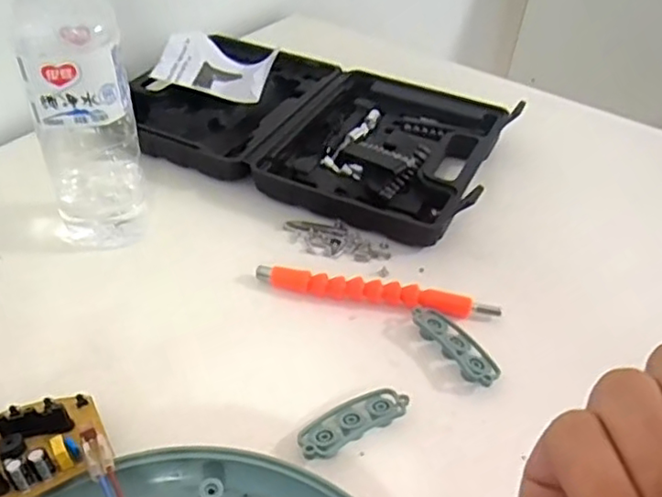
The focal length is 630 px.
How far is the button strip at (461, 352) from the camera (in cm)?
41.4
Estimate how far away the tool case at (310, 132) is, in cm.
58.5
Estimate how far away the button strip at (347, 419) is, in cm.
36.7
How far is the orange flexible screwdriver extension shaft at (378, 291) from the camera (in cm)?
44.4
